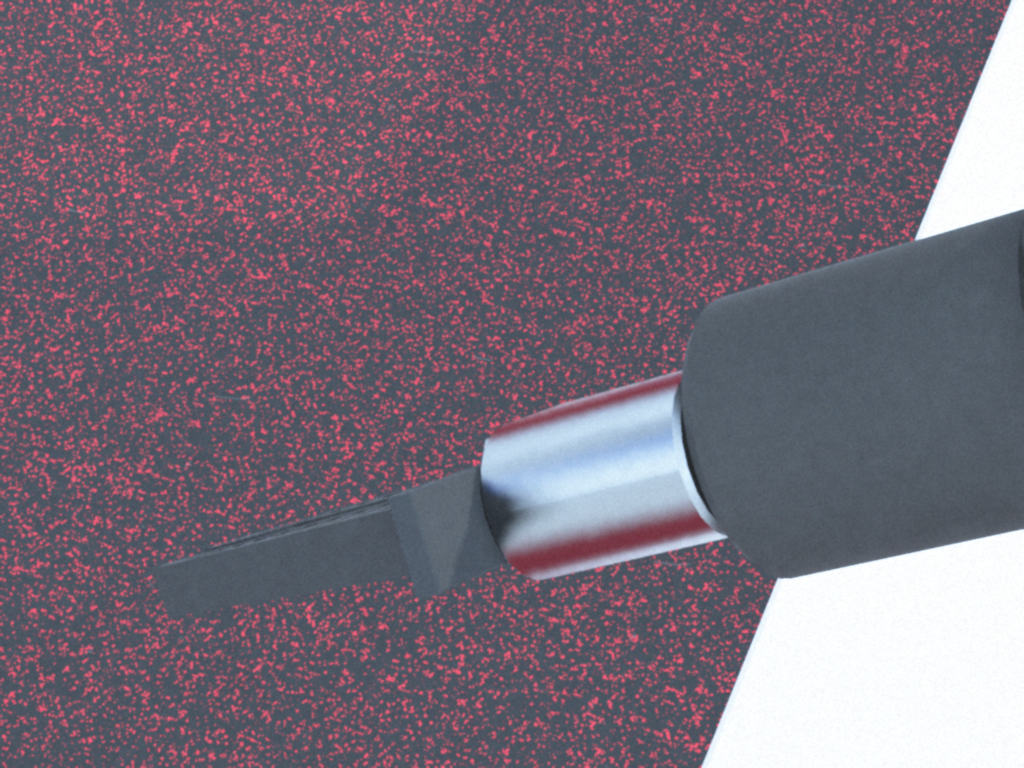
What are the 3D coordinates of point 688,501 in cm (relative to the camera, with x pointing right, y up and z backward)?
(3.4, -2.2, -39.8)

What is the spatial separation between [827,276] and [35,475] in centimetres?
107.0

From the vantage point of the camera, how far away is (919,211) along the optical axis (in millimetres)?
1477

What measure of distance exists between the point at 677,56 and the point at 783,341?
1187mm

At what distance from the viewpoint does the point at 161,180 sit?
1.509m

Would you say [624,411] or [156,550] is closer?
[624,411]

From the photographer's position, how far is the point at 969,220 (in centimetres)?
75.1

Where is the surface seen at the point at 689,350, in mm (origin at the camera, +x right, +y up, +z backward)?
(34, 6, -403)

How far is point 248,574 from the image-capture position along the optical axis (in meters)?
0.462

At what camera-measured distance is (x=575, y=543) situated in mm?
414

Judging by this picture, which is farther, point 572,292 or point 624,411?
point 572,292

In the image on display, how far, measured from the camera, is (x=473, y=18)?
5.164 feet

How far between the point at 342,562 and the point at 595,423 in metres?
0.066

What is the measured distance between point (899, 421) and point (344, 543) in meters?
0.124

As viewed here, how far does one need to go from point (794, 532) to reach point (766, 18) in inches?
47.93

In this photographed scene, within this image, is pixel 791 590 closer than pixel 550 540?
No

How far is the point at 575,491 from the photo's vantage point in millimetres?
409

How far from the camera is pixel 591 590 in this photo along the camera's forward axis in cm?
134.2

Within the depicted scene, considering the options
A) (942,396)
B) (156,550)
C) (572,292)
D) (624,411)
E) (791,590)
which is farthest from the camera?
(572,292)

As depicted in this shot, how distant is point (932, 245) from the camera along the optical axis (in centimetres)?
38.6

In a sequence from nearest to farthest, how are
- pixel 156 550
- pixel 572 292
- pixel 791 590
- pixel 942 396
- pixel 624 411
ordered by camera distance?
pixel 942 396
pixel 624 411
pixel 791 590
pixel 156 550
pixel 572 292

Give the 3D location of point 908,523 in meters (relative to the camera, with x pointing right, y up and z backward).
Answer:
(0.073, -0.026, -0.386)

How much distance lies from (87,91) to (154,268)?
0.169 m
